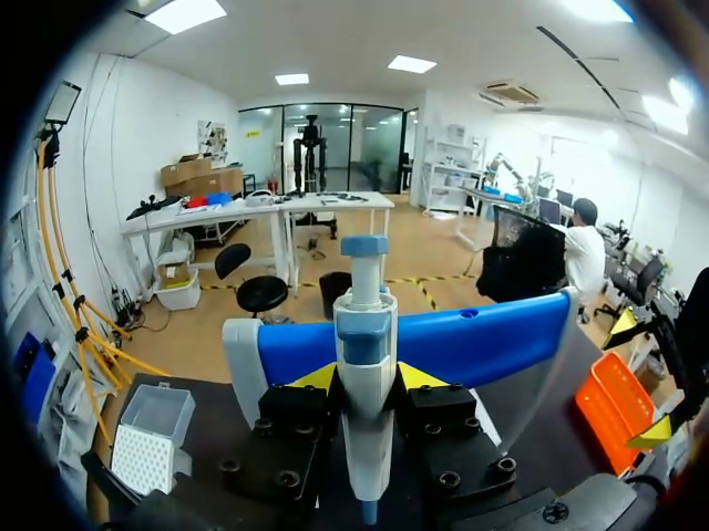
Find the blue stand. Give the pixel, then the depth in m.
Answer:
(489, 344), 0.149 m

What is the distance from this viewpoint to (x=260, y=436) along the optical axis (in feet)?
0.201

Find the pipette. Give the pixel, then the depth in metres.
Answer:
(365,321), 0.080 metres

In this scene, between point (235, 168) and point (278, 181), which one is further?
point (278, 181)

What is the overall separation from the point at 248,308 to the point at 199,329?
66.9cm

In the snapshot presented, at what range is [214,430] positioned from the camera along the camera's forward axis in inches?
10.05

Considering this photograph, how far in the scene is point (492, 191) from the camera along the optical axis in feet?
9.432

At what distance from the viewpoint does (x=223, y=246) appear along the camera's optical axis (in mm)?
2625

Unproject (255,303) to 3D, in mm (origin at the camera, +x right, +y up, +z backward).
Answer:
(-609, -149, -1194)

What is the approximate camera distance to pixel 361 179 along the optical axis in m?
5.364

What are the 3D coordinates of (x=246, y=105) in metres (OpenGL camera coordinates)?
(-2.774, 3.990, -3.858)

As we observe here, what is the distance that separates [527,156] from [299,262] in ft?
18.699

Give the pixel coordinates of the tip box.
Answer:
(149, 443)

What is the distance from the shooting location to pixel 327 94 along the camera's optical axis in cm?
411.1

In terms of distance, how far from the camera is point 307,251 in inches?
102.74

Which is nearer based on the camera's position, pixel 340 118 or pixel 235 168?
pixel 235 168

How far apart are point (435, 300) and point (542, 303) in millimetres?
1823

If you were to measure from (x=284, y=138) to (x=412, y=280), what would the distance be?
4610 mm

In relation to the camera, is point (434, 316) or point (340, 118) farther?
point (340, 118)

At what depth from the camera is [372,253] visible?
8.4 cm
